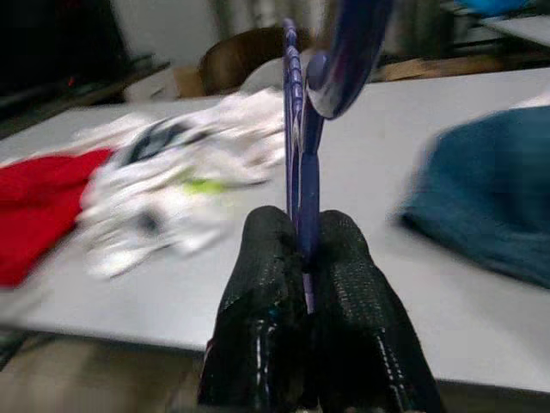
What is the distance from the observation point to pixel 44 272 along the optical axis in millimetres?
352

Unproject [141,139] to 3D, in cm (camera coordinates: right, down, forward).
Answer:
(-17.3, -8.3, 45.1)

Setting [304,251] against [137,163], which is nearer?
[304,251]

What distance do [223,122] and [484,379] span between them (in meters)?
0.499

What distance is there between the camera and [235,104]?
2.165 ft

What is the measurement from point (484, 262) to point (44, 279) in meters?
0.397

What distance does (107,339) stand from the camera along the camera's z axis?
27.0 centimetres

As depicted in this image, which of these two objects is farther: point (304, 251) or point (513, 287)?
point (513, 287)

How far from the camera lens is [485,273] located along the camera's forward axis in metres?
0.255

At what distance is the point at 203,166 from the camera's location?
442mm

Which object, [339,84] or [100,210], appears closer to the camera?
[339,84]

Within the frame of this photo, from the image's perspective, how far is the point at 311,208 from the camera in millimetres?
82

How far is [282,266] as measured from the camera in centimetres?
6.7

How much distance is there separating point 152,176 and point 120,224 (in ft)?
0.228

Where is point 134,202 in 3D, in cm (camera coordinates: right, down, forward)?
(-14.8, 0.0, 36.6)

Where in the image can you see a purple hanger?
(300, 163)

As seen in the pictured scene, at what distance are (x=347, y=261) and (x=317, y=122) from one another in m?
0.030

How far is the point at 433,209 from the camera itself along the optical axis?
293 mm
